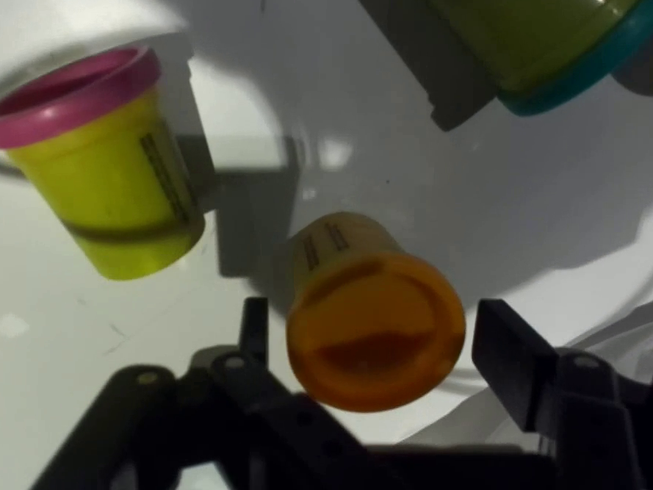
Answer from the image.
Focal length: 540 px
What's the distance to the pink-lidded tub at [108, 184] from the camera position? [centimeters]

13.6 centimetres

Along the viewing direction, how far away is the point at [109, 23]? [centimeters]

15.8 centimetres

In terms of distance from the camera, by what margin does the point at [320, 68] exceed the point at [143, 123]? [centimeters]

3.8 centimetres

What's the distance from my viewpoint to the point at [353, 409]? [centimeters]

16.2 centimetres

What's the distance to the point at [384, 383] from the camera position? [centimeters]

16.1 centimetres

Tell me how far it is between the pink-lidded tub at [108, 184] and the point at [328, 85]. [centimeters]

7.8 centimetres

